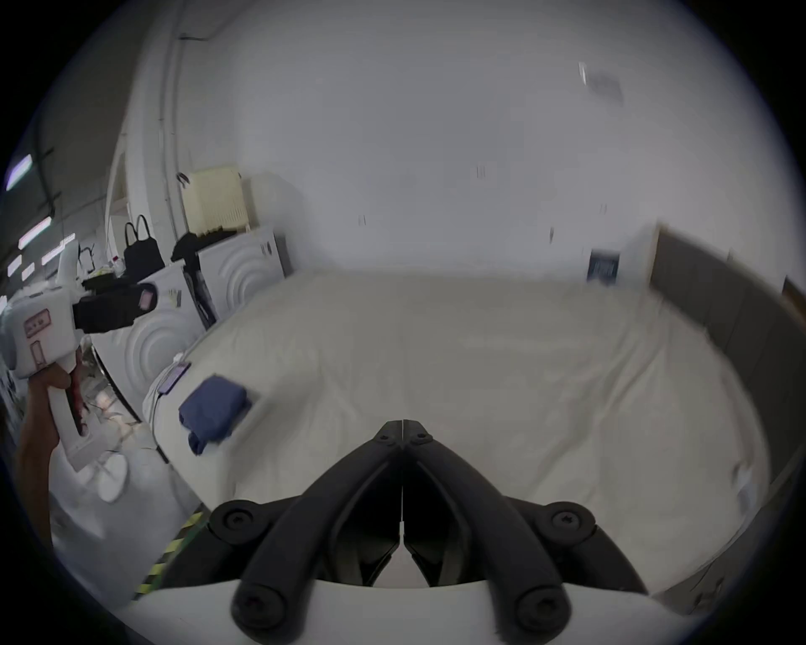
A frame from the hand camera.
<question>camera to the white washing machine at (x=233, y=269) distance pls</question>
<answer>1.062 m.</answer>
